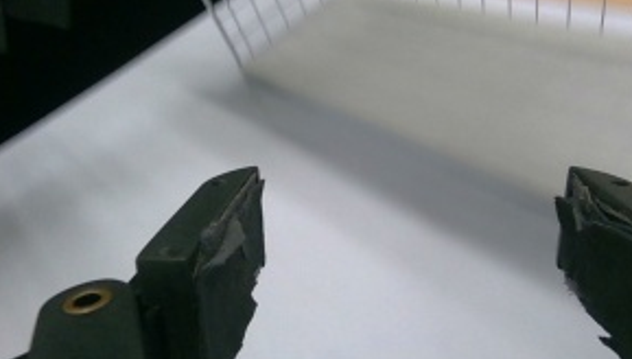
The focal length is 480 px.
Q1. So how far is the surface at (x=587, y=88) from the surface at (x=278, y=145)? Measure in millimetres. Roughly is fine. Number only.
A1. 226

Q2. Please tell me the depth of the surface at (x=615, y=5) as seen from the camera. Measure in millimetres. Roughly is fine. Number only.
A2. 341

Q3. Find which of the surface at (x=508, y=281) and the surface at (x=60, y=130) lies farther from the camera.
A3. surface at (x=60, y=130)

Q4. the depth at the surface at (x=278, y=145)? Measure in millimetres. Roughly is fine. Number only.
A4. 376

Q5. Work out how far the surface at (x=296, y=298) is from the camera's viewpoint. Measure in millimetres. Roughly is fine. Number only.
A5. 280

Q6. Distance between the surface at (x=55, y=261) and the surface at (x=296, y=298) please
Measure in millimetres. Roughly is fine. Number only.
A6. 203

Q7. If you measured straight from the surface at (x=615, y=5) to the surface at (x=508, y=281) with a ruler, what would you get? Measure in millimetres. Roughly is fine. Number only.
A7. 252

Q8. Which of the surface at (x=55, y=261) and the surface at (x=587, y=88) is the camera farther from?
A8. surface at (x=55, y=261)

